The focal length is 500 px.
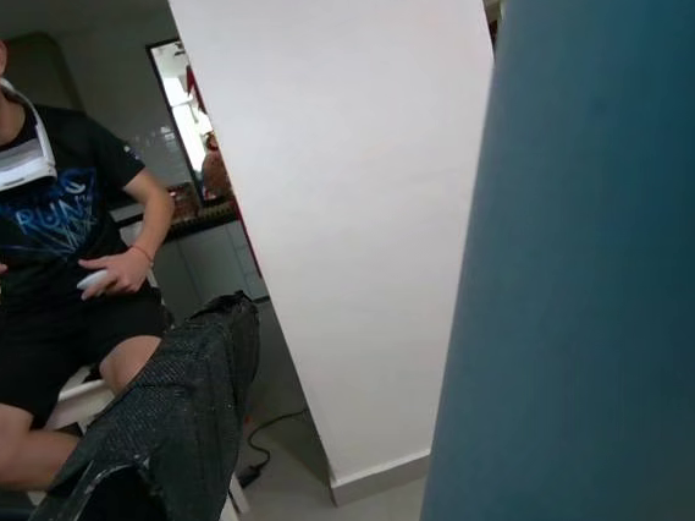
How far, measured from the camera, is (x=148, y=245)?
46.50 inches

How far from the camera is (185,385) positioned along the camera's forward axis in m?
0.073

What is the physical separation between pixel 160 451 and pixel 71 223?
120.0 cm

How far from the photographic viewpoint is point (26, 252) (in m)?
1.086

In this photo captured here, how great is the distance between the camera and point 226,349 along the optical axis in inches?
3.20

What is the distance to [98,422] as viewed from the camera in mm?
69

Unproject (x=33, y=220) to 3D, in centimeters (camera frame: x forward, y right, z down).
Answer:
(107.8, -67.6, -8.6)

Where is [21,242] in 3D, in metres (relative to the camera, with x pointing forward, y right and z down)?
(1.078, -0.701, -0.038)

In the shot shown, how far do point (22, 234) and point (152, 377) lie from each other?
120.4 centimetres

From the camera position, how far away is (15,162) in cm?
102.9

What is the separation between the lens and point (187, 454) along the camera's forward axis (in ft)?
0.232

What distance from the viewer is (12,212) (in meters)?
1.063

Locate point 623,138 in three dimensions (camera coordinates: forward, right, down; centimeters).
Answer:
(6.0, 3.4, -1.5)

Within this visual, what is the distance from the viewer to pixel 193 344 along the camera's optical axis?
0.264 ft

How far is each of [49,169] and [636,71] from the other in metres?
1.201

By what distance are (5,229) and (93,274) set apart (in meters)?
0.198
